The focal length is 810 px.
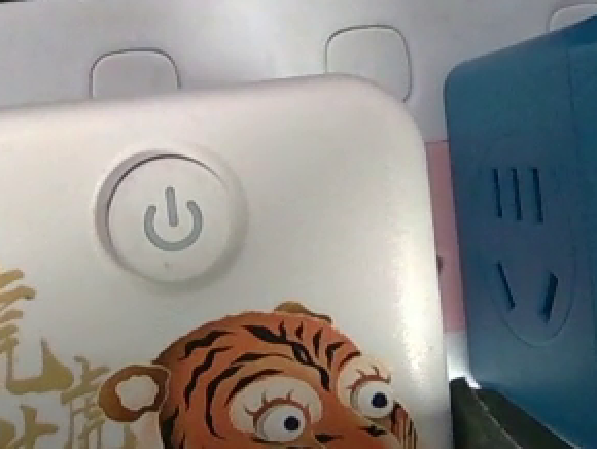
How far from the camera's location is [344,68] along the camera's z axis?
14.3 cm

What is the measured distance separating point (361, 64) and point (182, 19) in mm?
33

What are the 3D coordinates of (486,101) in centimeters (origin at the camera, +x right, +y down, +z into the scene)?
(2.9, -2.0, 13.1)

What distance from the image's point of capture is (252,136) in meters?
0.09

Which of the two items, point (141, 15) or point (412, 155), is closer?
point (412, 155)

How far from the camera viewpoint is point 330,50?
143 mm

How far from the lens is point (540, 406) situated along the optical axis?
12.8cm

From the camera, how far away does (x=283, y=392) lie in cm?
8.8

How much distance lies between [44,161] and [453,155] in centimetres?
8.4

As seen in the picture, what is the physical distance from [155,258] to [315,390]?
22 millimetres

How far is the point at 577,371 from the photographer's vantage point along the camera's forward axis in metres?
0.12

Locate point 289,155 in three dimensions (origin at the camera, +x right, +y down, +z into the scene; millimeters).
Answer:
(-1, -7, 87)

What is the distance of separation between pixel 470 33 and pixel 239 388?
0.09 m

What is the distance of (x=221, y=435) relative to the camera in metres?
0.09

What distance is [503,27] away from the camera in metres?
0.15

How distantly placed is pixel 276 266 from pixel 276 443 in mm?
19

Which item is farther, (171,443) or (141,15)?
(141,15)

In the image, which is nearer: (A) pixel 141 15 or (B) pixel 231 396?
(B) pixel 231 396

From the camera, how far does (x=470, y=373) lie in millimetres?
152

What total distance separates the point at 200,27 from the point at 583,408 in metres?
0.08

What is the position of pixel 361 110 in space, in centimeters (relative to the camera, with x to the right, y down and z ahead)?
(0.7, -1.3, 8.9)
